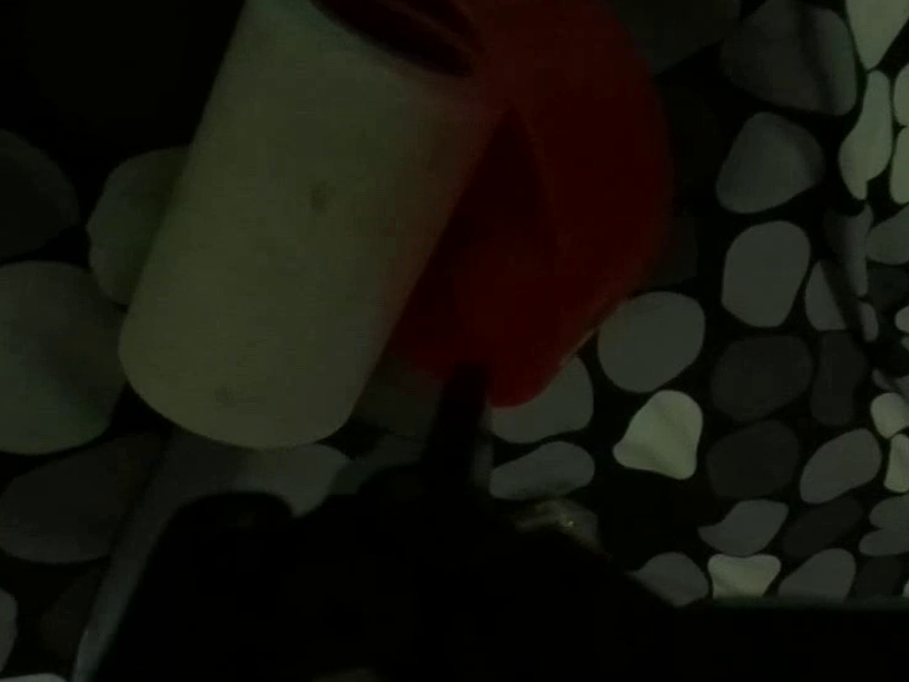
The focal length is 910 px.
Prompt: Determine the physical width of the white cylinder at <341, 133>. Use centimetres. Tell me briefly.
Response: Close to 5.5 cm.

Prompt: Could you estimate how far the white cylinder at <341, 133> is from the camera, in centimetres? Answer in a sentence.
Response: Its depth is about 18.2 cm.

